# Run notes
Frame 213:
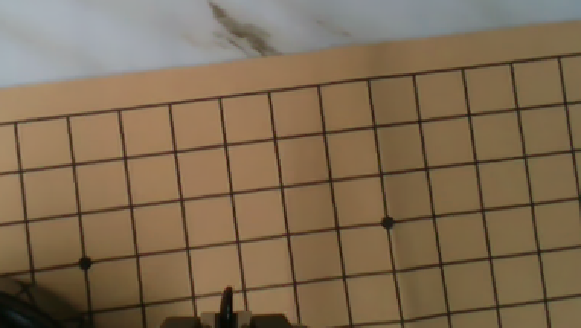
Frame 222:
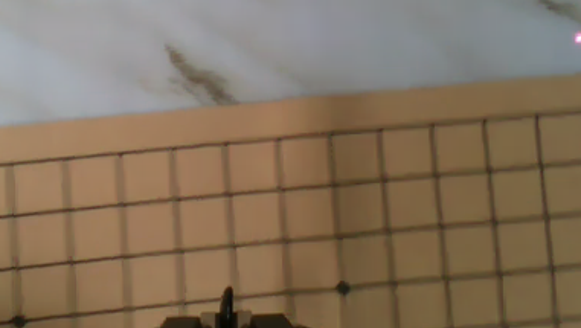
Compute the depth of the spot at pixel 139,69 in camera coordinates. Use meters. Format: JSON {"estimate_m": 0.301}
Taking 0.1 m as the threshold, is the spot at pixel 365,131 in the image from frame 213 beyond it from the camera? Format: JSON {"estimate": true}
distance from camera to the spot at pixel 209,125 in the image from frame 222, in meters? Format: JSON {"estimate_m": 0.304}
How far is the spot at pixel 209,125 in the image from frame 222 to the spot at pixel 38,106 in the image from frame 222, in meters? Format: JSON {"estimate_m": 0.076}
